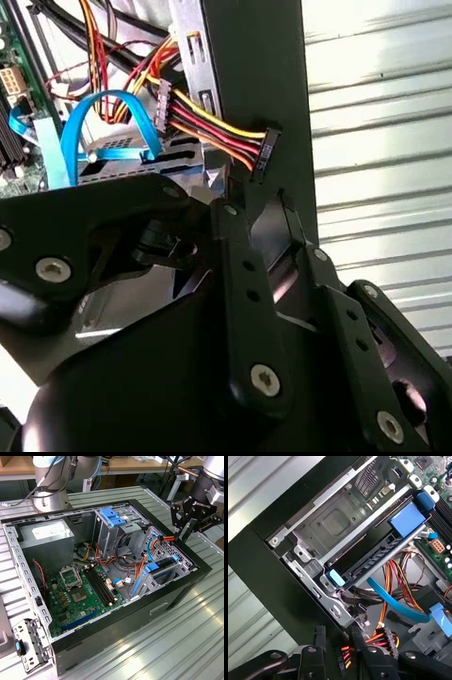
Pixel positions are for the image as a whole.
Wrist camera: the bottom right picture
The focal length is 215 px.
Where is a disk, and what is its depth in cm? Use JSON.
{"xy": [384, 555], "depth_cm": 20.2}
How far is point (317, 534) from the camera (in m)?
0.346
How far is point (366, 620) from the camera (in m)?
0.344
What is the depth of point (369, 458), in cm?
18.1
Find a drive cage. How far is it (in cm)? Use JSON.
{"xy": [335, 522], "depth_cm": 34.6}
